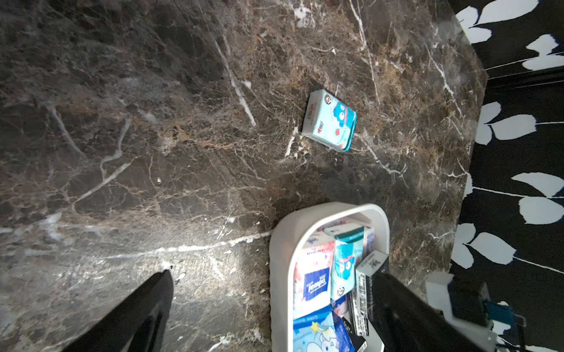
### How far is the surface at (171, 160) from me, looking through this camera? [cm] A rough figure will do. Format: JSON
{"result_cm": 18}

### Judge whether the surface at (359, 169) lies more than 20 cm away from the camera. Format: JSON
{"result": true}

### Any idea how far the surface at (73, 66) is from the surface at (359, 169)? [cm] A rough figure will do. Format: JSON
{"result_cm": 35}

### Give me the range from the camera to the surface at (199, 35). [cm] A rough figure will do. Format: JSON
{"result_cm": 18}

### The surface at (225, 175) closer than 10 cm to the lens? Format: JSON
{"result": false}

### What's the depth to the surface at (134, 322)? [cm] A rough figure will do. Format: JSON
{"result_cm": 7}

